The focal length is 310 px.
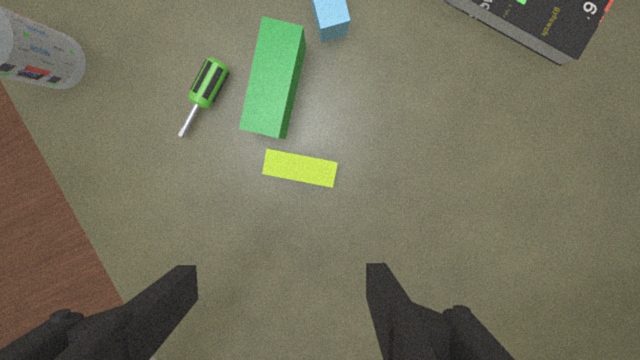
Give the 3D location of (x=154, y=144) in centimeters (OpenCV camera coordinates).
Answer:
(-18.9, -4.0, 35.8)

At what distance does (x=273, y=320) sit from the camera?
1.245ft

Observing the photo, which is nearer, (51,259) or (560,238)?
(560,238)

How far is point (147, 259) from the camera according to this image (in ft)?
1.222

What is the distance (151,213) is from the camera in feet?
1.202

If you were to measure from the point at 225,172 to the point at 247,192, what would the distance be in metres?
0.034

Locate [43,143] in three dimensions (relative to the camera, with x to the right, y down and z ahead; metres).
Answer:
(-0.316, -0.042, 0.359)

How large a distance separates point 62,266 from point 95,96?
3.981 feet

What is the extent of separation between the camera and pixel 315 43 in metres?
0.345

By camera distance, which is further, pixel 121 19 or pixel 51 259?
pixel 51 259

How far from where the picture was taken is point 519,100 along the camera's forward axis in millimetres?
349

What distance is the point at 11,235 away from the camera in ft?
3.939

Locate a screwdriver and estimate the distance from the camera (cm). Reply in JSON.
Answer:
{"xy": [205, 89], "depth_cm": 32.7}

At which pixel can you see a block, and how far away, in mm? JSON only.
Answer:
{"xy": [273, 78], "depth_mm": 291}

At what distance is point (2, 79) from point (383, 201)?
1.477 ft

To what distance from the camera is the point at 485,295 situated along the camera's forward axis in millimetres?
374

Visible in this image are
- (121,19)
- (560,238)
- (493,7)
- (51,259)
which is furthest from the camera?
(51,259)

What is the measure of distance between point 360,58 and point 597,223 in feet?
1.092

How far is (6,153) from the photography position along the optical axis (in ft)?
3.829
